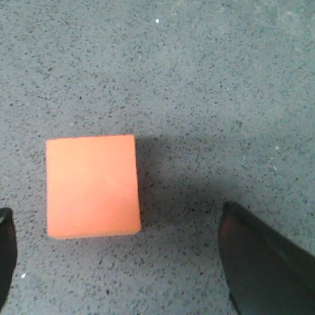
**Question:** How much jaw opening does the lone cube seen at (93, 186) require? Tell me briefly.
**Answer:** Best guess: 58 millimeters.

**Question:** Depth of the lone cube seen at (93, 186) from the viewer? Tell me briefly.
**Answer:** 225 millimeters.

